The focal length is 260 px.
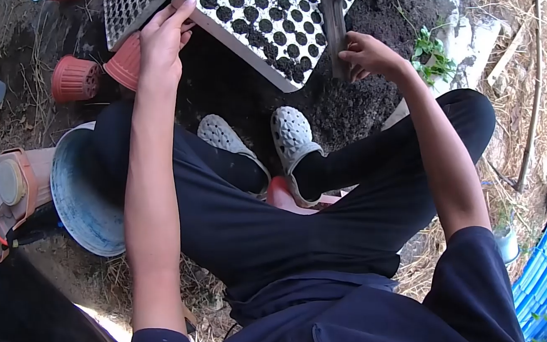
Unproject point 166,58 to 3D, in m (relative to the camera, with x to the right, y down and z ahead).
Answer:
(-0.137, -0.140, 0.279)

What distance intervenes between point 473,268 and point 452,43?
2.626 feet

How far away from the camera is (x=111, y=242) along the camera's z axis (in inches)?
21.11

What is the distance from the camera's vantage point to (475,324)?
16.5 cm

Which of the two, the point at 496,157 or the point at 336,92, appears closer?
the point at 336,92

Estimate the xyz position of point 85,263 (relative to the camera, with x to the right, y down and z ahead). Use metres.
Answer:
(-0.808, 0.365, 0.815)

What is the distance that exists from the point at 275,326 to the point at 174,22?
16.22 inches

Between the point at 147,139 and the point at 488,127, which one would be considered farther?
the point at 488,127

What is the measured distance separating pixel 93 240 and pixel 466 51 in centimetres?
132.0

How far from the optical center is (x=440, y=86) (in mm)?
649

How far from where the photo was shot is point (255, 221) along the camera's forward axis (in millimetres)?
407

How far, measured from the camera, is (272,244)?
1.373ft

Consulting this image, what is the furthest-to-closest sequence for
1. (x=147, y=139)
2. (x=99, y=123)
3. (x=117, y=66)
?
(x=99, y=123), (x=117, y=66), (x=147, y=139)

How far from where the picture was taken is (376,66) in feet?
1.257

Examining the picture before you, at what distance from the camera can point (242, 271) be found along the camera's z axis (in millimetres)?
432

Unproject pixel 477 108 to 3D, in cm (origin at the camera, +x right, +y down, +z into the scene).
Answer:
(36.4, -12.1, 34.8)

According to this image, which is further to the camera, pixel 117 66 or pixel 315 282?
pixel 117 66

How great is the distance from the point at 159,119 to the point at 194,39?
0.516m

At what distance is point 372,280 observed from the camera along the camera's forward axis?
1.343 feet

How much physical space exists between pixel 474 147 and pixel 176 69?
0.503 meters

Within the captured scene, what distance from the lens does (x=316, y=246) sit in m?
0.431

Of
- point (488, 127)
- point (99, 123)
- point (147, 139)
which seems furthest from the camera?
point (99, 123)

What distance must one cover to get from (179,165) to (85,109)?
65.7 centimetres
